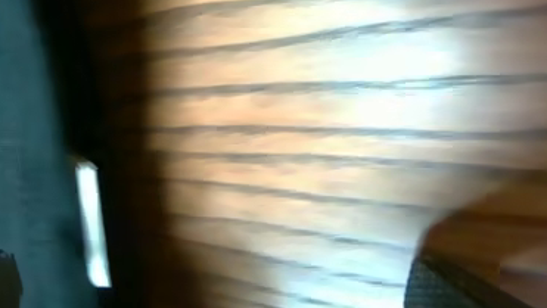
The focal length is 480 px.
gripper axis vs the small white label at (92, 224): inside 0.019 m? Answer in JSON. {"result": false}
